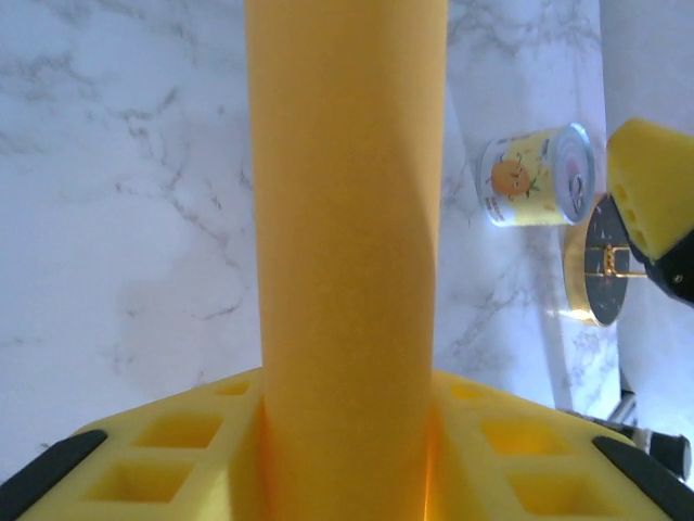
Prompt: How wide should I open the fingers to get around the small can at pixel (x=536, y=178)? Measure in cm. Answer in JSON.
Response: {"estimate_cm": 9.2}

